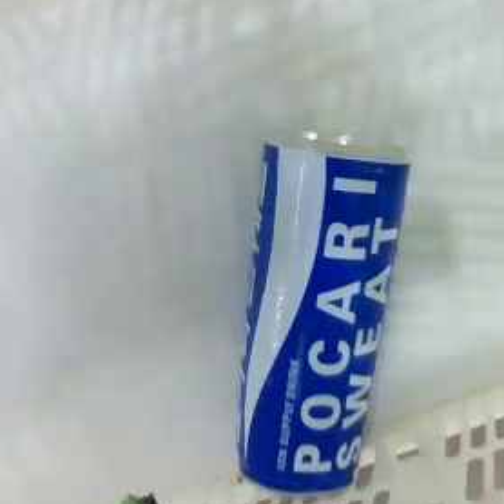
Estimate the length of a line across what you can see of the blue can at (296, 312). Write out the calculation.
Actual span ≈ 4.8 cm
Opposite edges: (249, 308), (381, 321)
Apparent span = √((381 - 249)² + (321 - 308)²) = 133 px
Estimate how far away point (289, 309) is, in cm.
22.8
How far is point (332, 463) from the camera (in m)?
0.247
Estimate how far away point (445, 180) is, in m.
0.265
